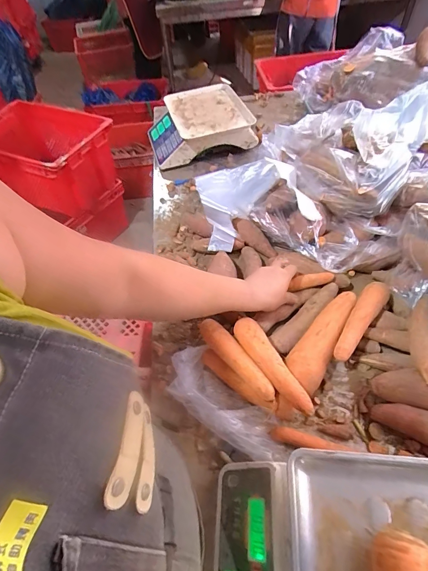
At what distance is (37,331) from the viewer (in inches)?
7.32

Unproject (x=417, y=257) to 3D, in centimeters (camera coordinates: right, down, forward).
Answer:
(33.6, -4.6, 54.0)

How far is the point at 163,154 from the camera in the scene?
95.0 cm

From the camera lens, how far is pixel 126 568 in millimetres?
203

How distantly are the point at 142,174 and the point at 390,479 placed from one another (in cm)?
190.1

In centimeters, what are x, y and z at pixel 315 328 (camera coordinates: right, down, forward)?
(17.0, 7.2, 54.8)

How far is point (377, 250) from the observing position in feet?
2.15

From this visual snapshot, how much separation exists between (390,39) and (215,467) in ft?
4.27

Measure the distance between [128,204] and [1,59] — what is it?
124.3cm

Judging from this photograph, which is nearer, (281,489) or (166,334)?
(281,489)

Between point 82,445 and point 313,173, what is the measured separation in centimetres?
65.5

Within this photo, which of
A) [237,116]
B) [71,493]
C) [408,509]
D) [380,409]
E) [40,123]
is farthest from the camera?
[40,123]

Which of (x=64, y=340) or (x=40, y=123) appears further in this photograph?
(x=40, y=123)

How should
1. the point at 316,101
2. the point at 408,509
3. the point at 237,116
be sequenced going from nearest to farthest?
the point at 408,509
the point at 237,116
the point at 316,101

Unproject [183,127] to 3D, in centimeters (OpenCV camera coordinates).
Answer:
(-8.8, -45.0, 93.0)

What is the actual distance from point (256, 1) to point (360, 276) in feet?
7.39

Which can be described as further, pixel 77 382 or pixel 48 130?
pixel 48 130

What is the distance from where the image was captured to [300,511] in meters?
0.35

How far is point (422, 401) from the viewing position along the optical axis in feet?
1.58

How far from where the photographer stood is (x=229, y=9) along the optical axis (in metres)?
2.00

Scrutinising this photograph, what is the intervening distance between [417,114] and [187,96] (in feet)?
2.14

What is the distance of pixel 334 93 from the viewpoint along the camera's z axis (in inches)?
39.36

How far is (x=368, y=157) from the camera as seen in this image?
65.6 cm
